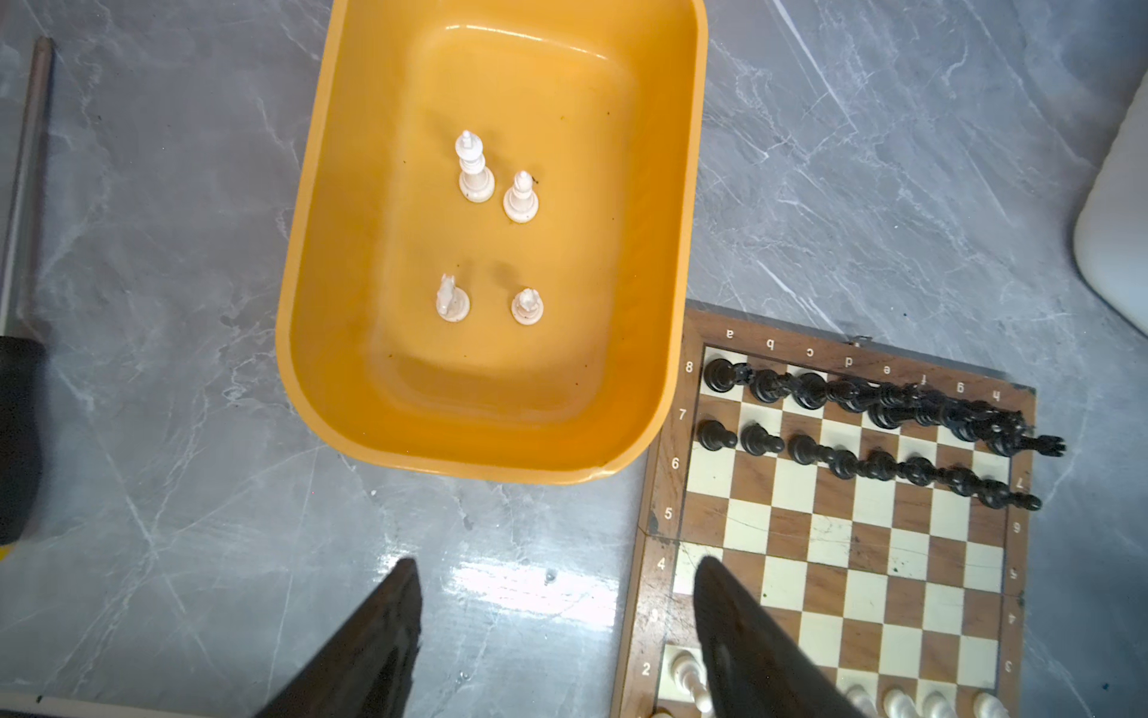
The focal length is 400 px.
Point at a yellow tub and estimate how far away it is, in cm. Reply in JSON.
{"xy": [338, 249], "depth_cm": 19.0}
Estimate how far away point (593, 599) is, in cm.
22.8
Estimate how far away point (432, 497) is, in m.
0.222
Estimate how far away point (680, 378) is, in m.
0.228
